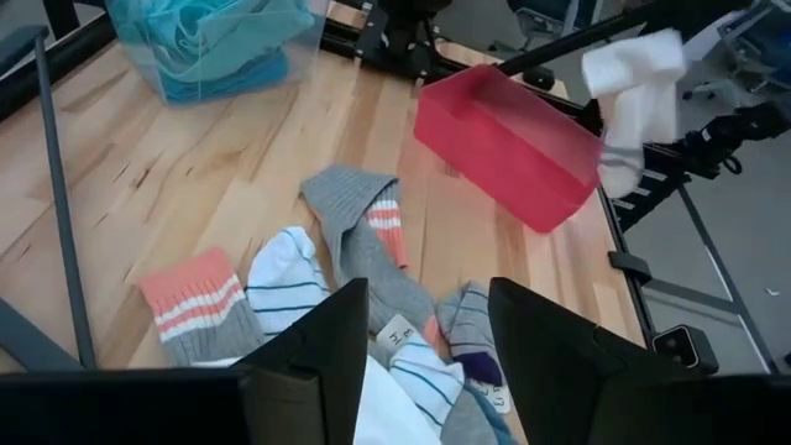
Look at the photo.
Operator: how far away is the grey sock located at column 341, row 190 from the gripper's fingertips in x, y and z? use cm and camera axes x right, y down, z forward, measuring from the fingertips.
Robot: -7.2, -5.8, 33.0
